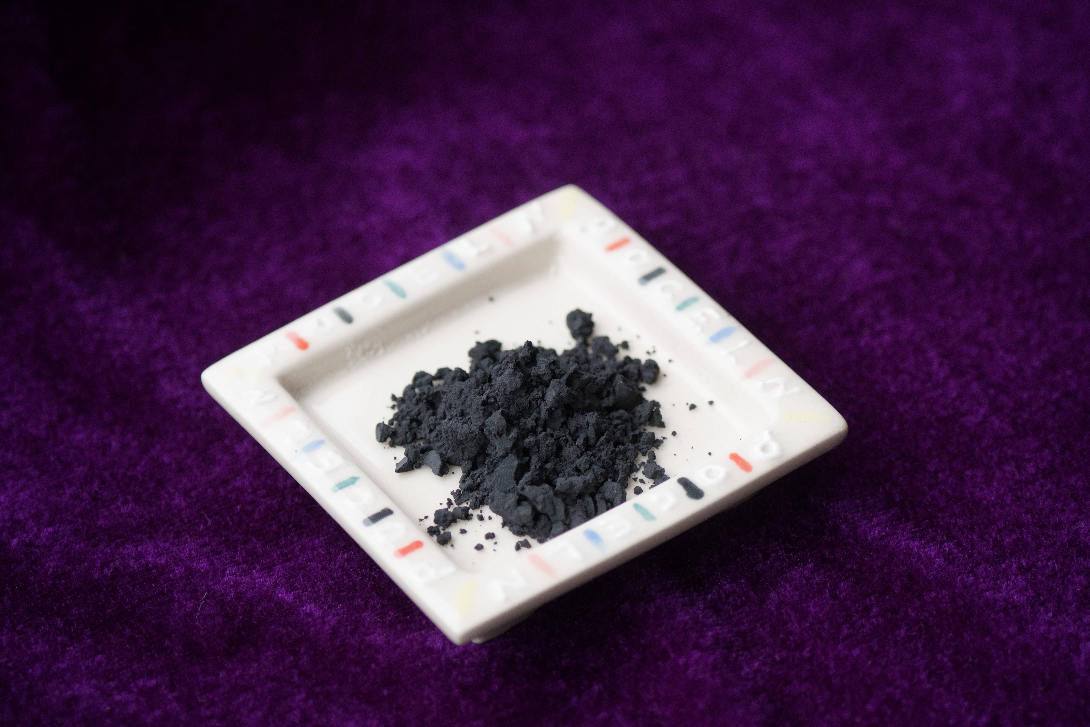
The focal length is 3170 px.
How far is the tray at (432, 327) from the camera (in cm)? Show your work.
Endpoints: (206, 372), (844, 436)
Actual size ≈ 11.0 cm
Apparent size = √((844 - 206)² + (436 - 372)²) = 641 px
Distance from the camera = focal length · actual size / apparent size = 3170 · 11.0 / 641 = 54.4 cm
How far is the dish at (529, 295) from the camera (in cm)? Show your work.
Endpoints: (202, 376), (844, 436)
Actual size ≈ 11.1 cm
Apparent size = √((844 - 202)² + (436 - 376)²) = 645 px
Distance from the camera = focal length · actual size / apparent size = 3170 · 11.1 / 645 = 54.6 cm
